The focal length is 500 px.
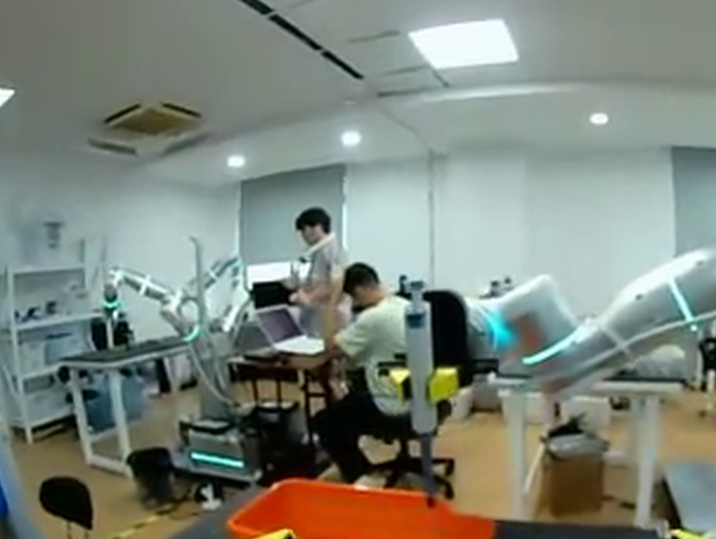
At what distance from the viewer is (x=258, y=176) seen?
21.369ft

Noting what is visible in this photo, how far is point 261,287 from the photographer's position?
614.6 cm

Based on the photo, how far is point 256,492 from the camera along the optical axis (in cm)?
80.2

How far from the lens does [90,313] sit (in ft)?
15.22

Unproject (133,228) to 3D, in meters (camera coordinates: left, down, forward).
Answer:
(2.566, -0.545, 5.304)

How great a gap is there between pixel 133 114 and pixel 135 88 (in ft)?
1.75

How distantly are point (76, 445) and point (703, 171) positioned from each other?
6.43 m

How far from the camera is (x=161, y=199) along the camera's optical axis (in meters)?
5.71

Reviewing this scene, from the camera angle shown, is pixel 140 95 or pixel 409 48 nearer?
pixel 409 48

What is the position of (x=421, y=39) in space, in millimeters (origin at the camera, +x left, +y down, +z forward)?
(-320, -1449, 2895)

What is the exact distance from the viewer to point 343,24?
2.78 m

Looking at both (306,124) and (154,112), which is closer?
(154,112)

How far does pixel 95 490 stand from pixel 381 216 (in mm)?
4204

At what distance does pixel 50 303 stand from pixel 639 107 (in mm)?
5561

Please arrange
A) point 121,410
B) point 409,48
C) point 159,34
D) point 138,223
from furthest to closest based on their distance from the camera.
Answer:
1. point 138,223
2. point 409,48
3. point 121,410
4. point 159,34

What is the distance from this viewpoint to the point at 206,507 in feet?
7.66

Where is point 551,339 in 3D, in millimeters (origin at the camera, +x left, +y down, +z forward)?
(-260, 92, 636)

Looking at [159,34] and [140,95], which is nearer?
[159,34]

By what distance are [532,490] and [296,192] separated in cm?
490.5

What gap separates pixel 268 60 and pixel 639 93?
8.935ft

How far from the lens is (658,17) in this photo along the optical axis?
2299mm

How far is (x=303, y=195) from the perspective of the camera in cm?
627.2

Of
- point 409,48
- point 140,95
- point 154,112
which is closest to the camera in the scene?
point 409,48
